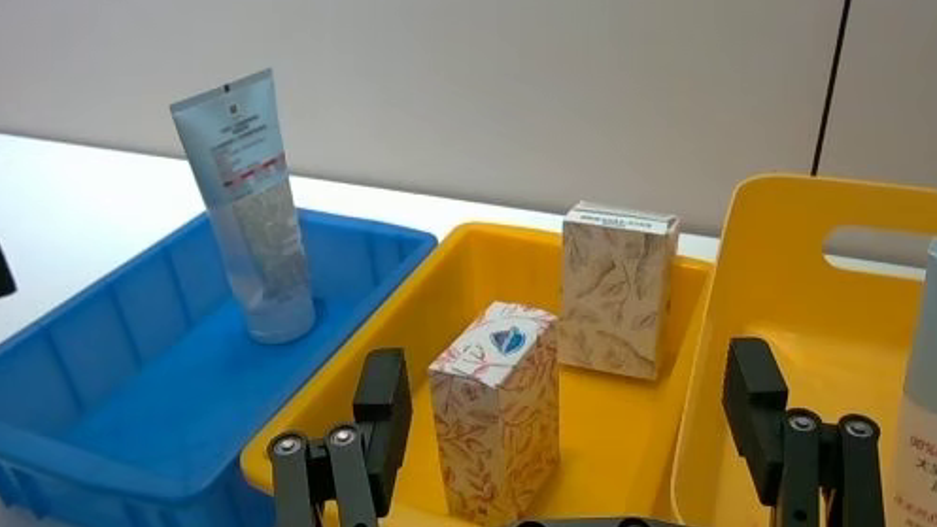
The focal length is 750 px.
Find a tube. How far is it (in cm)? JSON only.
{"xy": [225, 125], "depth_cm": 43.4}
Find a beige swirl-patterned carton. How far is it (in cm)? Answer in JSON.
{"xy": [494, 384], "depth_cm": 31.7}
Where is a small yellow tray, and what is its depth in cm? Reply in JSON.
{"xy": [616, 422], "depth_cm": 44.1}
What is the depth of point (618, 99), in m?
0.606
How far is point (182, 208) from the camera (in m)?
0.693
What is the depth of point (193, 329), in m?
0.520
